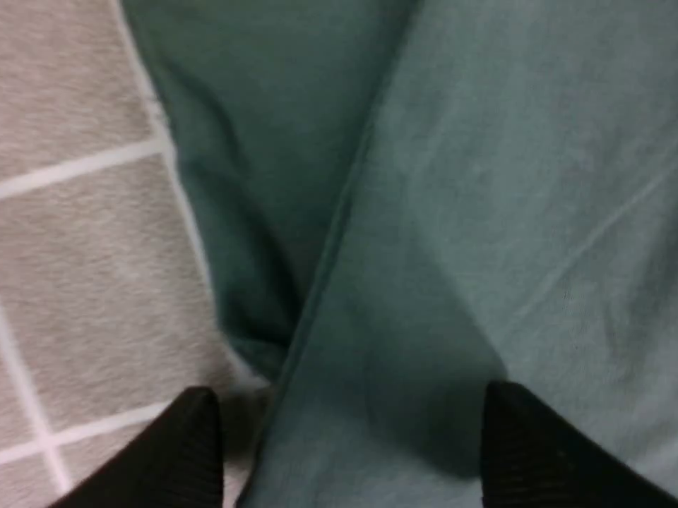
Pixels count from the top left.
Is pixel (532, 132) more than 3 inches from where the picture was taken?
(A) Yes
(B) No
(A)
Depth reading at pixel (519, 305)?
(A) 0.8 inches
(B) 1.5 inches
(C) 2.7 inches
(D) 4.9 inches
(D)
Let me know the depth of pixel (10, 211).
(A) 4.9 inches
(B) 7.6 inches
(A)
